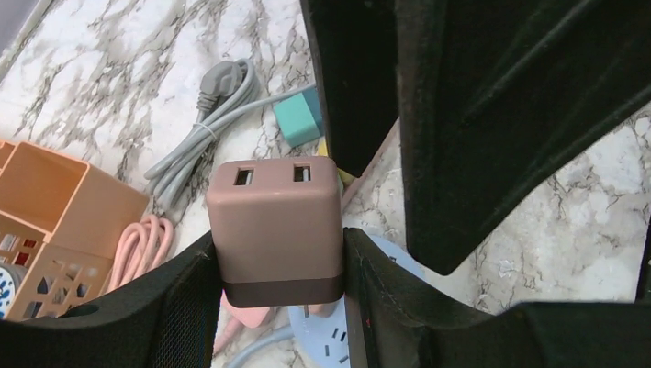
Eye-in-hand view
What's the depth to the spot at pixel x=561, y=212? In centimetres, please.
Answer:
About 33.1cm from the camera.
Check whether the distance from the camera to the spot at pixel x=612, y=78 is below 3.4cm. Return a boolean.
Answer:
False
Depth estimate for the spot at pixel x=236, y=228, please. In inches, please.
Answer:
It's about 4.6in away.
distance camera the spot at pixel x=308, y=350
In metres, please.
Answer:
Approximately 0.296m.
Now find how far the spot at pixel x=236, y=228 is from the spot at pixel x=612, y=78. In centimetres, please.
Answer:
Best guess: 9.4cm.
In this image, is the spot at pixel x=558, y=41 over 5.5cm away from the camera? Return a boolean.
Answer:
True
